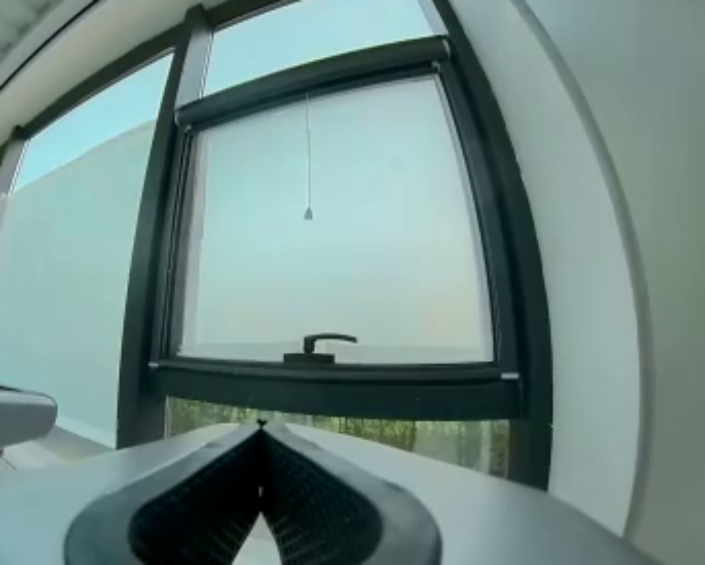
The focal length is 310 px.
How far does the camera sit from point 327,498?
3.02 inches

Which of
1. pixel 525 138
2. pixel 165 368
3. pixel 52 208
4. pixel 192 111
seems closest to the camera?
pixel 525 138

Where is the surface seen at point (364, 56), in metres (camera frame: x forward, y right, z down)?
(0.763, 0.067, -0.620)

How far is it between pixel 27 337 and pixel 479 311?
1711 millimetres

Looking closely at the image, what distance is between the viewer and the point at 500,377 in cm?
58.3

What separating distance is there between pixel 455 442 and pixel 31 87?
261.5 cm

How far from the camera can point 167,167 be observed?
789mm

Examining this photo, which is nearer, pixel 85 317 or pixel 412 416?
pixel 412 416

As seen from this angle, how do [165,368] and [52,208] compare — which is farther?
[52,208]

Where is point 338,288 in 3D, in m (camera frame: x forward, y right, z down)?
(0.745, -0.033, 0.015)

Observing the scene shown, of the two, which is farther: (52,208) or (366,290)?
(52,208)

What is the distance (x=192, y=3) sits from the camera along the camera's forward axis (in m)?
0.97

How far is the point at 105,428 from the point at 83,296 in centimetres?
50.0

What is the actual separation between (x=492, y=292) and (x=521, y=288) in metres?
0.06

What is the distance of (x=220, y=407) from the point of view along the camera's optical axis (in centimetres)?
70.9

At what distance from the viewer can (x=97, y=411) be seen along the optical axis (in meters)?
0.76

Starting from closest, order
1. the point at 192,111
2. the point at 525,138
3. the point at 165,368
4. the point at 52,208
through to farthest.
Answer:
the point at 525,138 < the point at 165,368 < the point at 192,111 < the point at 52,208

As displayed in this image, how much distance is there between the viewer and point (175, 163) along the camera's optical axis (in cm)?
80.9

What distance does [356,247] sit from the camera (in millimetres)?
761

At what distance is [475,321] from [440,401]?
0.628 feet

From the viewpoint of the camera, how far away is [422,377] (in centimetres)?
61.0

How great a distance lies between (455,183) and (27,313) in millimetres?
1757

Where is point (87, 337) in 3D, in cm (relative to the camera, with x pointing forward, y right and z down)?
(82.3, -91.5, 21.2)
